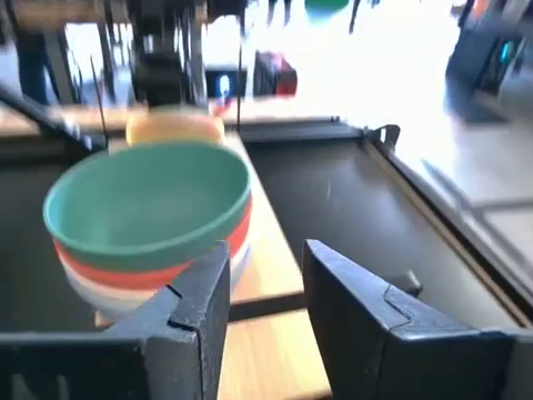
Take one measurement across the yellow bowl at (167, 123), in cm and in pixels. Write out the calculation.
Actual size ≈ 11.9 cm
Opposite edges: (126, 127), (223, 124)
Size in the image = √((223 - 126)² + (127 - 124)²) = 97 px
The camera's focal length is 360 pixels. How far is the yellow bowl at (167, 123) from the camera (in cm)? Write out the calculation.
Distance from the camera = focal length × actual size / size in the image = 360 × 11.9 / 97 = 44.2 cm
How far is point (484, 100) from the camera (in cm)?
292.7
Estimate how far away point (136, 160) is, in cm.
31.9
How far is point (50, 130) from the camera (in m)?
0.57
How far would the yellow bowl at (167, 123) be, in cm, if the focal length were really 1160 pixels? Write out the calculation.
Distance from the camera = focal length × actual size / size in the image = 1160 × 11.9 / 97 = 142.3 cm
